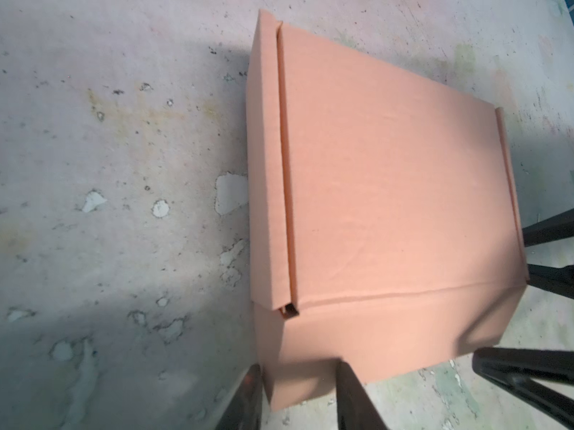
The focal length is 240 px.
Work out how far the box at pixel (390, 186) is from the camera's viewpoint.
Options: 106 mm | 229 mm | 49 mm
106 mm
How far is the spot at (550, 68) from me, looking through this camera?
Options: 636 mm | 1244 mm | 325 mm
325 mm
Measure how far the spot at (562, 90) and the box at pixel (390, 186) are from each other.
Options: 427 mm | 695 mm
427 mm
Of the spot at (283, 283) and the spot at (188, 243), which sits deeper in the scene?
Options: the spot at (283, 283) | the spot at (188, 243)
the spot at (188, 243)
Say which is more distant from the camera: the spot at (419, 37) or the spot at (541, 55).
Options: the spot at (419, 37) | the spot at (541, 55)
the spot at (541, 55)
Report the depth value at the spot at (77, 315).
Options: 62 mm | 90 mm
90 mm
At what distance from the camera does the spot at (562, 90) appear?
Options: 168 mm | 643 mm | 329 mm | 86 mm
329 mm
